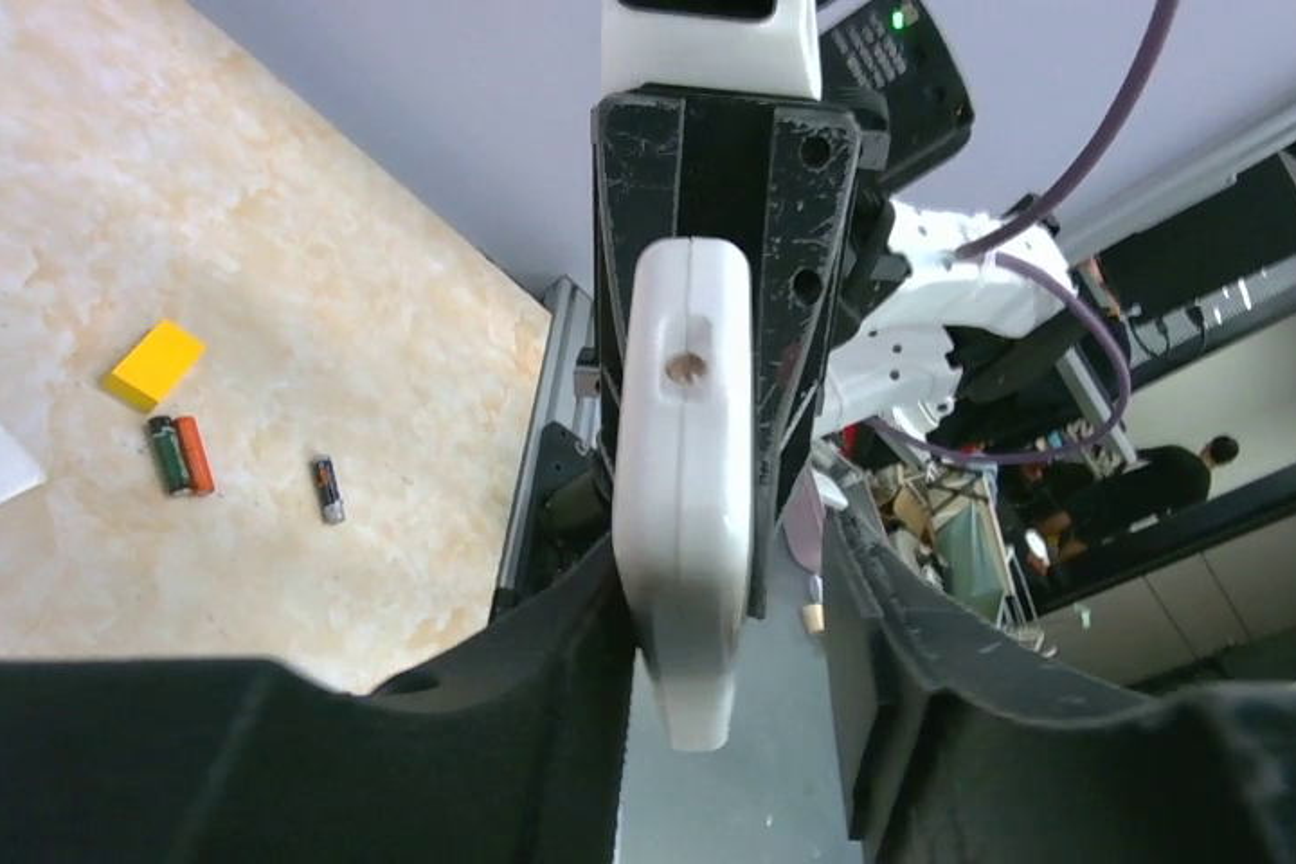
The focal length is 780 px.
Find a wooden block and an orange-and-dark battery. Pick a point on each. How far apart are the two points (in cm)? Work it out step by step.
Wooden block: pixel (150, 369), depth ≈ 40.0 cm
Orange-and-dark battery: pixel (188, 431), depth ≈ 40.3 cm
Gap in the image plane ≈ 3.6 cm
Depth gap = 40.3 − 40.0 = 0.3 cm
Total distance = √(gap in the image plane² + depth gap²) = √(3.6² + 0.3²) = 3.6 cm
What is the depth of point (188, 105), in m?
0.521
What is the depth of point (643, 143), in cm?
18.8
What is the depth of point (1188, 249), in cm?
88.5
